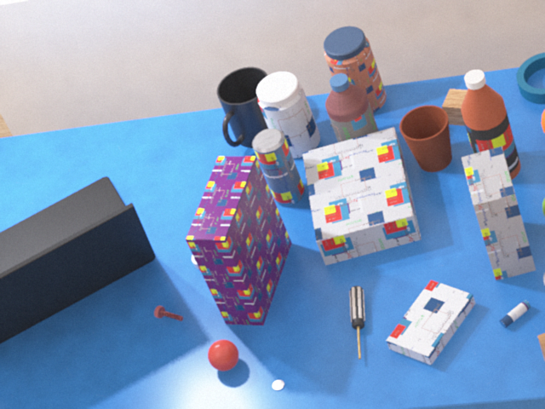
the screwdriver seen at column 357, row 312 distance from lens (m):
2.67
distance camera to the jar seen at column 289, row 112 (m):
2.89
distance camera to the spot at pixel column 226, row 155 (m):
3.02
the cup seen at column 427, row 136 depth estimate (m):
2.87
the spot at pixel column 255, row 124 depth from viewpoint (m):
2.97
the ball seen at column 223, row 354 observed depth (m):
2.66
